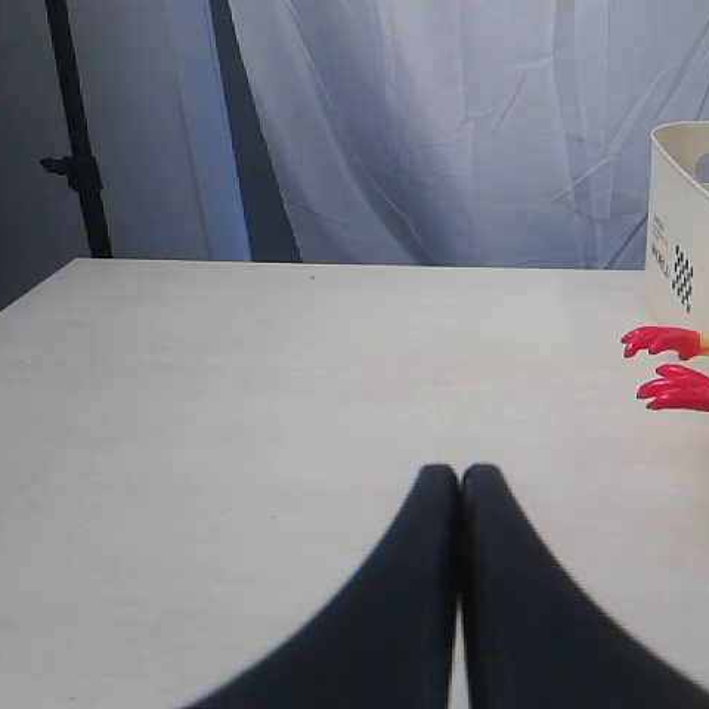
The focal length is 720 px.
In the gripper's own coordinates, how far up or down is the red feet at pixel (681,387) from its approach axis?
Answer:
Move 82 millimetres down.
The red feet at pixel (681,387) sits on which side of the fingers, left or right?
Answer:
Right, as far as I can tell.
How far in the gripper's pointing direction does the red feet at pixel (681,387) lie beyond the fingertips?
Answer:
Still 219 millimetres.
